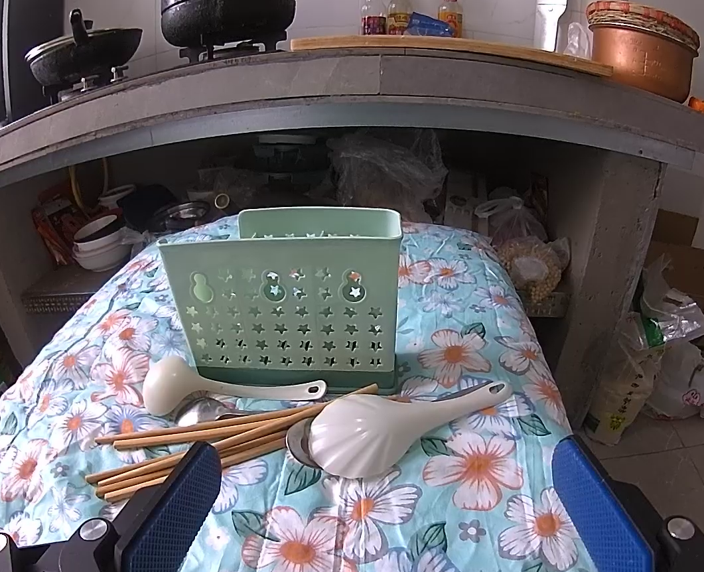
1. What depth does the camera see point (377, 547) at in cm? Reply in plain English.
Close to 21.4 cm.
2. depth from camera for point (661, 379)
I need it in cm. Reply in plain English.
Depth: 81.1 cm.
3. distance camera point (412, 261)
I need it in cm. Reply in plain English.
It's roughly 50.6 cm from the lens.
4. So is point (46, 227) further from the camera than 170 cm, would you say? (Y/N)
N.
